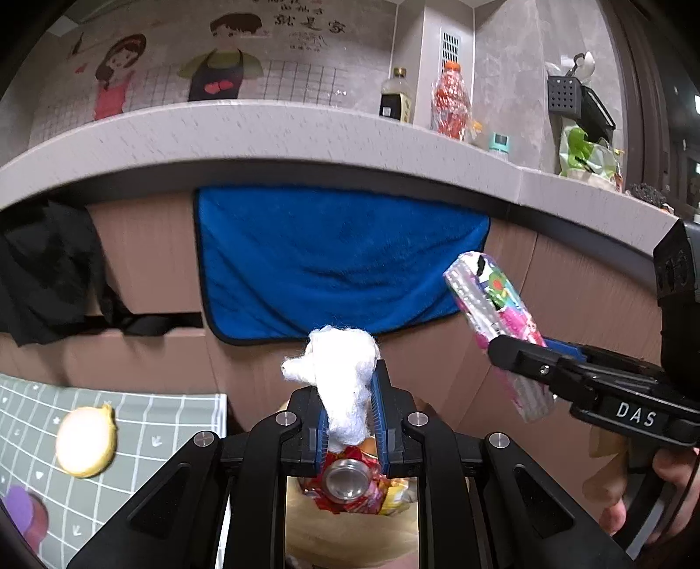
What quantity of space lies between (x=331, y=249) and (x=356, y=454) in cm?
23.8

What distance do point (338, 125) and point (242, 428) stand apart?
407 mm

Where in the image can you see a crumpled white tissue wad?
(344, 377)

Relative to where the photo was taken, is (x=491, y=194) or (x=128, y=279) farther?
(x=491, y=194)

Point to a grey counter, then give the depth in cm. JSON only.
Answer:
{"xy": [306, 131], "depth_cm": 20.1}

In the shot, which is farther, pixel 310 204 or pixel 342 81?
pixel 342 81

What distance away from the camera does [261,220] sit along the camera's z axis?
0.771 ft

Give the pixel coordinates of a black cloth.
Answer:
(48, 272)

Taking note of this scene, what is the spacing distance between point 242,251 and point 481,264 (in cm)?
20.2

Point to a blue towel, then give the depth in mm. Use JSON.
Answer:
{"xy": [341, 258], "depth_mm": 279}

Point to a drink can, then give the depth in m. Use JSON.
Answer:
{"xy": [346, 482], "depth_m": 0.261}

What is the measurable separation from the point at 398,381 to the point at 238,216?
0.33m

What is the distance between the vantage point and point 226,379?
30.4cm

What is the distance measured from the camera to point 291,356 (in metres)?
0.32

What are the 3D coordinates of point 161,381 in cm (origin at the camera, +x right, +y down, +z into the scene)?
(-24.6, 11.3, 27.4)

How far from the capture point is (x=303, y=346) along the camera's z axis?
1.050 feet

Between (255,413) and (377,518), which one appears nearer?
(377,518)

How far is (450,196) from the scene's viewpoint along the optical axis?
0.29 meters

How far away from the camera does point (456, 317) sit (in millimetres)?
393

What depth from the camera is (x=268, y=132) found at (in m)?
0.19

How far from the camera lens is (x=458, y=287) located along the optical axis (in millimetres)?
151

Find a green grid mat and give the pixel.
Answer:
[131, 420]

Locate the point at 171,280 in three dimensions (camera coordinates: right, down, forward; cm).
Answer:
(-18.6, -1.5, 23.5)
